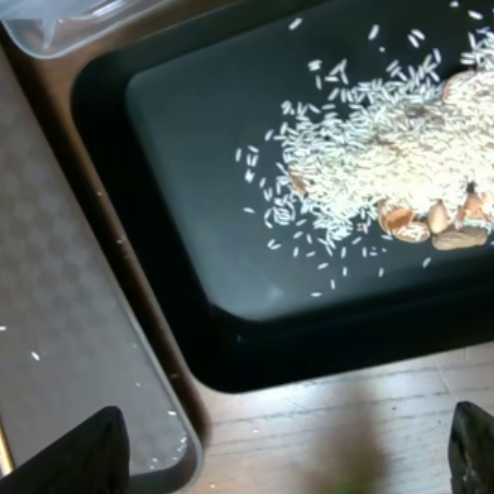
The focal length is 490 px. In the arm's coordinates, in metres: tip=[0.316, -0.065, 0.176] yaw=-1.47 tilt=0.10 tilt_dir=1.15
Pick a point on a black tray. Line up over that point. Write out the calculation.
Black tray: pixel (179, 96)
Where the gripper would land: (310, 205)
Error right in the image ≈ -0.069 m
Error up in the image ≈ 0.057 m
Image right, in the arm's axes = (cos(yaw), sin(yaw)) = (cos(-1.47), sin(-1.47)) = (0.101, -0.995)
Image up, in the arm's axes = (-sin(yaw), cos(yaw)) = (0.995, 0.101)
Move = error right × image right + error up × image up = -0.069 × (0.101, -0.995) + 0.057 × (0.995, 0.101) = (0.050, 0.074) m
New position = tip + move = (0.316, -0.065) + (0.050, 0.074) = (0.366, 0.009) m
Length of the move = √(0.050² + 0.074²) = 0.089 m
Already lined up (within 0.02 m)? 0.089 ≥ 0.02, so no
